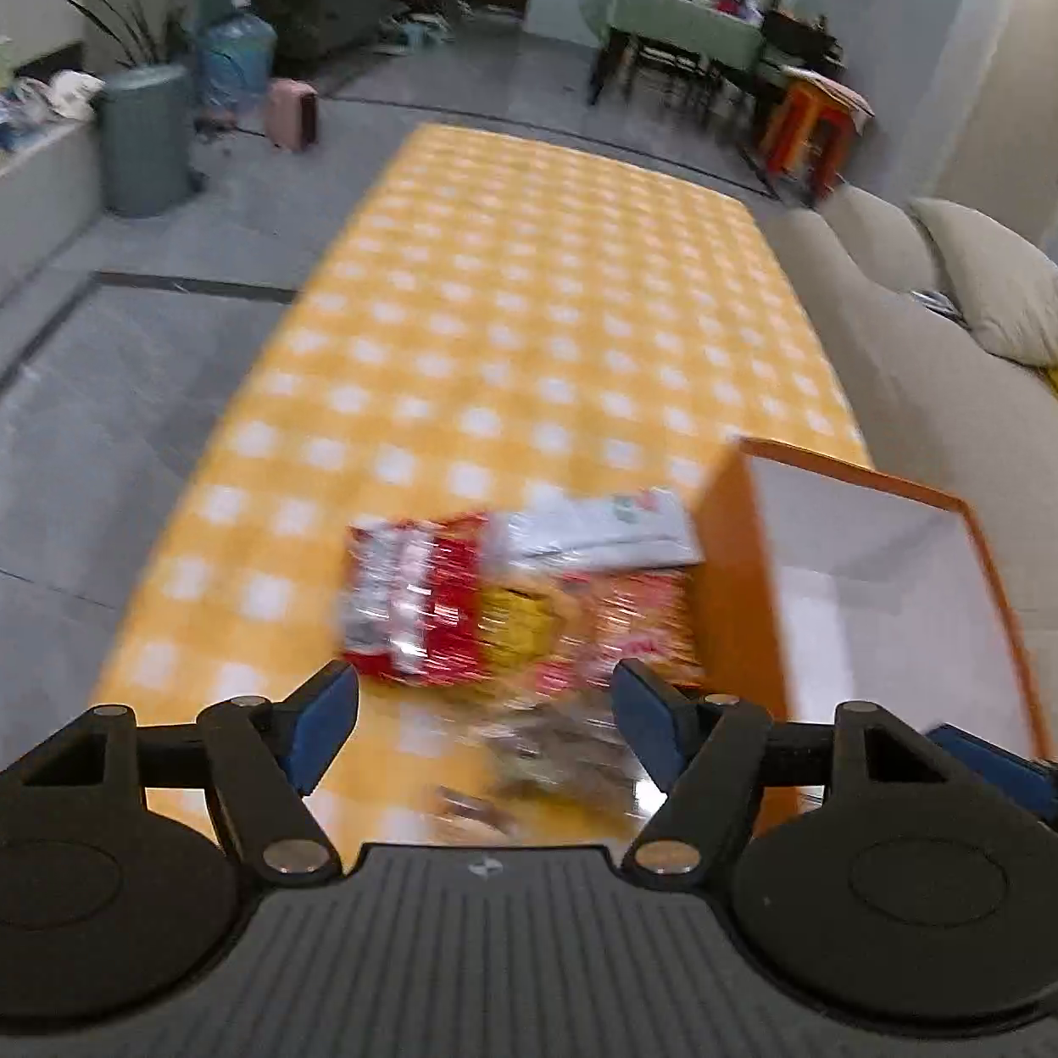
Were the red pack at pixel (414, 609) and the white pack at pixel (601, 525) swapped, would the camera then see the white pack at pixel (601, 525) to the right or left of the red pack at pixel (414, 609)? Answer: left
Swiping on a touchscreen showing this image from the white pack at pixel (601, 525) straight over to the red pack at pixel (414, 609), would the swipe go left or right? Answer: left
